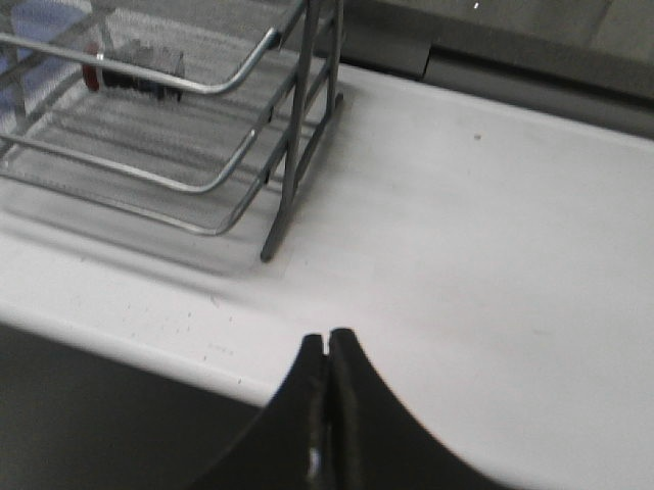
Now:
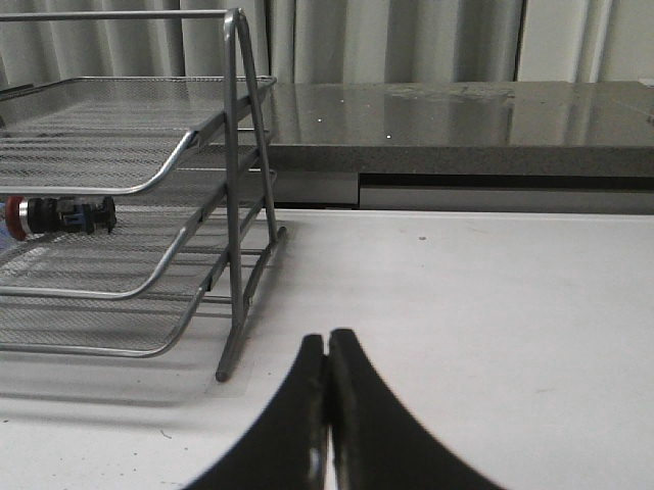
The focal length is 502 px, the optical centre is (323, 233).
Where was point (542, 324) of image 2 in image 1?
[563, 263]
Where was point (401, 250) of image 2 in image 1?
[453, 147]
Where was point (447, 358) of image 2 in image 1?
[466, 281]
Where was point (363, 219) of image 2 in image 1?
[423, 98]
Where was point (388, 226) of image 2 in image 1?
[447, 112]
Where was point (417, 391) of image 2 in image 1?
[431, 308]
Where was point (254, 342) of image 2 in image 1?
[297, 226]
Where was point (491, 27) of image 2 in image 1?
out of view
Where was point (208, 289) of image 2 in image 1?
[266, 181]
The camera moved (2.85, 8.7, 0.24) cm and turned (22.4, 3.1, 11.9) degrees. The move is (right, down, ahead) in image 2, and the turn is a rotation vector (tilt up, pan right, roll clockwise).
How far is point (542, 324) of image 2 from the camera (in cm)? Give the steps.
In image 1: (563, 263)
Lens distortion: small
Without the rotation = (563, 263) rotated by (-22.4, -3.1, -11.9) degrees = (571, 417)
Shift in y = 417 - 324 = 93 px
Pixels from centre = 417 - 233 = 184 px
Depth = (focal length * move down - pixels from centre * move ahead) / shift = (502 * 8.7 - 184 * 0.24) / 93 = (4367.4 - 44.16) / 93 = 4323.24 / 93 = 46.5 cm
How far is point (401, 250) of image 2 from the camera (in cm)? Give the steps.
In image 1: (453, 147)
Lens distortion: small
Without the rotation = (453, 147) rotated by (-22.4, -3.1, -11.9) degrees = (425, 322)
Shift in y = 322 - 250 = 72 px
Pixels from centre = 322 - 233 = 89 px
Depth = (focal length * move down - pixels from centre * move ahead) / shift = (502 * 8.7 - 89 * 0.24) / 72 = (4367.4 - 21.36) / 72 = 4346.04 / 72 = 60.4 cm
